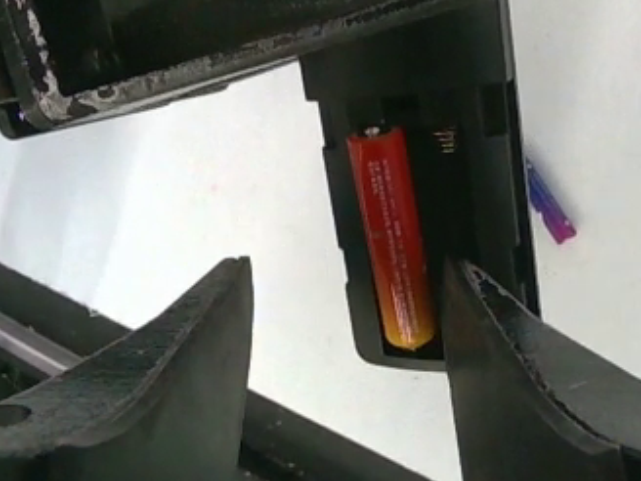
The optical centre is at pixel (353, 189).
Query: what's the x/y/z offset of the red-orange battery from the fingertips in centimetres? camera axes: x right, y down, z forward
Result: (0.5, -2.3, -1.2)
